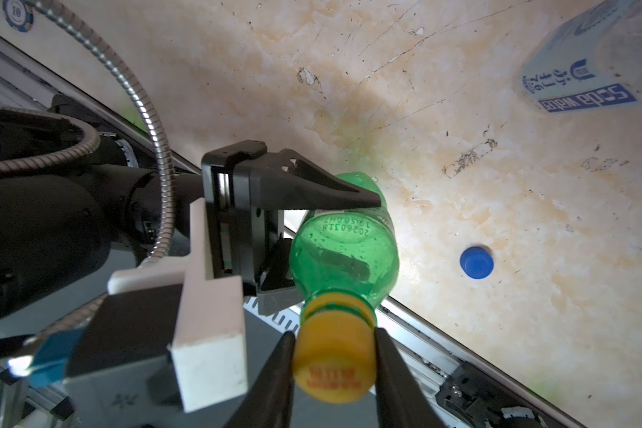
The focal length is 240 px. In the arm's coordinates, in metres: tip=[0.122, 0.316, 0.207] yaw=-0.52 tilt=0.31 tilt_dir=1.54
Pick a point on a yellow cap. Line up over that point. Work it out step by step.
Yellow cap: at (333, 360)
Going straight down, the gripper lands at: (336, 346)
Error right in the picture ≈ 0.001 m
Error up in the picture ≈ 0.008 m (as if seen from straight overhead; perspective puts the point's pixel below the landing spot)
Picture right, in the arm's axes = (cos(yaw), sin(yaw)) = (cos(-0.52), sin(-0.52)) = (0.868, -0.497)
Picture up, in the arm's axes = (-sin(yaw), cos(yaw)) = (0.497, 0.868)
Move = error right × picture right + error up × picture up = 0.001 × (0.868, -0.497) + 0.008 × (0.497, 0.868) = (0.005, 0.006) m
Target = tip + move = (0.122, 0.316) + (0.005, 0.006) = (0.127, 0.322) m
Length of the move = √(0.005² + 0.006²) = 0.008 m
Already lined up (within 0.02 m)? 0.008 < 0.02, so yes
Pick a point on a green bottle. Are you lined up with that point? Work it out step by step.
Green bottle: at (343, 255)
Going straight down, the gripper lands at: (336, 346)
Error right in the picture ≈ -0.001 m
Error up in the picture ≈ 0.025 m
Picture right, in the arm's axes = (cos(yaw), sin(yaw)) = (cos(-0.52), sin(-0.52)) = (0.868, -0.497)
Picture up, in the arm's axes = (-sin(yaw), cos(yaw)) = (0.497, 0.868)
Move = error right × picture right + error up × picture up = -0.001 × (0.868, -0.497) + 0.025 × (0.497, 0.868) = (0.012, 0.022) m
Target = tip + move = (0.122, 0.316) + (0.012, 0.022) = (0.134, 0.338) m
Length of the move = √(0.012² + 0.022²) = 0.025 m
Lined up (within 0.02 m)? 0.025 ≥ 0.02, so no
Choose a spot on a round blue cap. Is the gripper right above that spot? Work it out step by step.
Round blue cap: at (477, 264)
Going straight down, the gripper lands at: (336, 346)
Error right in the picture ≈ 0.130 m
Error up in the picture ≈ -0.041 m (as if seen from straight overhead; perspective puts the point's pixel above the landing spot)
Picture right, in the arm's axes = (cos(yaw), sin(yaw)) = (cos(-0.52), sin(-0.52)) = (0.868, -0.497)
Picture up, in the arm's axes = (-sin(yaw), cos(yaw)) = (0.497, 0.868)
Move = error right × picture right + error up × picture up = 0.130 × (0.868, -0.497) + (-0.041) × (0.497, 0.868) = (0.092, -0.100) m
Target = tip + move = (0.122, 0.316) + (0.092, -0.100) = (0.214, 0.216) m
Length of the move = √(0.092² + (-0.100)²) = 0.136 m
Lined up (within 0.02 m)? 0.136 ≥ 0.02, so no
